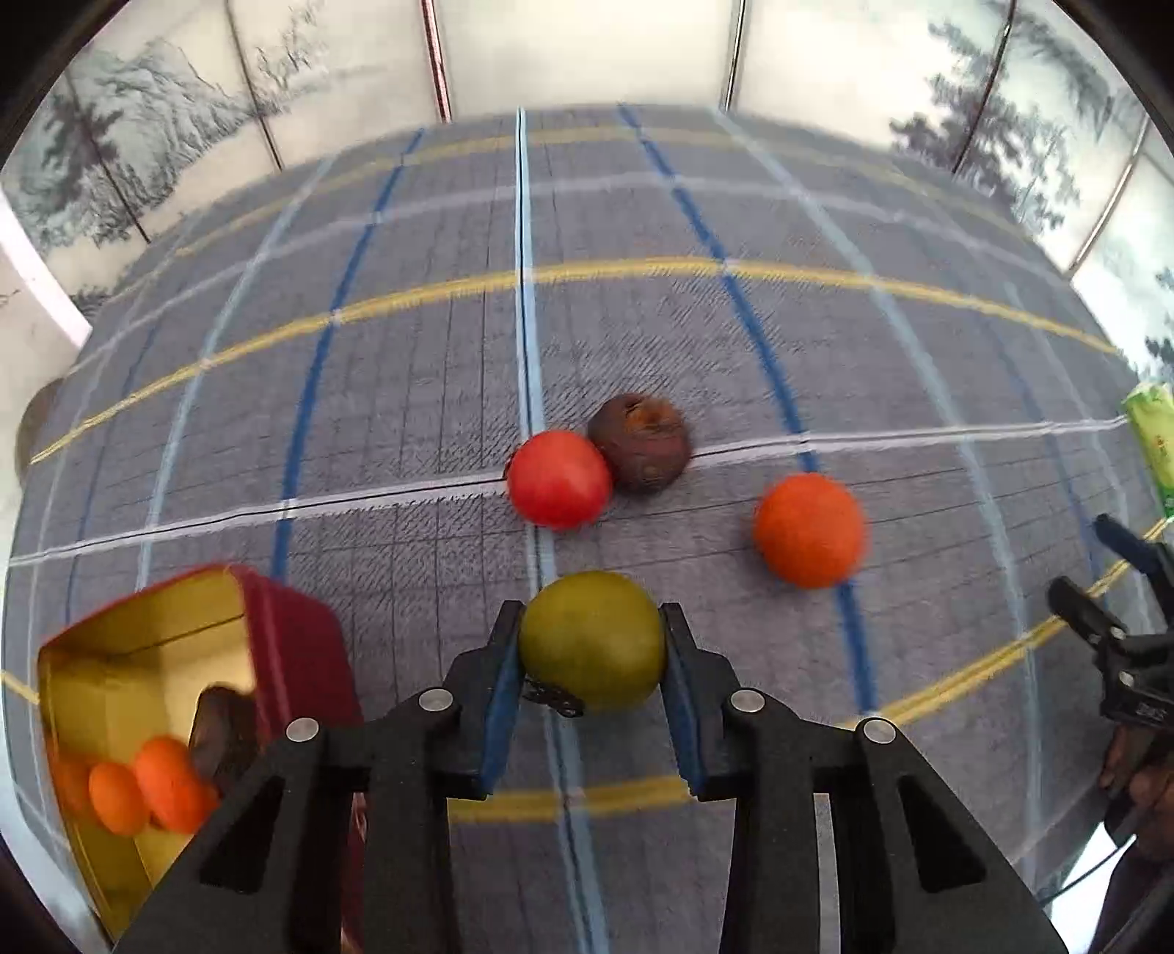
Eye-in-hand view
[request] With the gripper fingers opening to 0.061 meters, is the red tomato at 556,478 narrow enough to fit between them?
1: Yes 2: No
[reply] 1: Yes
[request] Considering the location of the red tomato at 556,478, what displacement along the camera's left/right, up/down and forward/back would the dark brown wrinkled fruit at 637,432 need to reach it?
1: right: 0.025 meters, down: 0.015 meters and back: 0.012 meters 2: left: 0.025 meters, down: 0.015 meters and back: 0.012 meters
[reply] 2: left: 0.025 meters, down: 0.015 meters and back: 0.012 meters
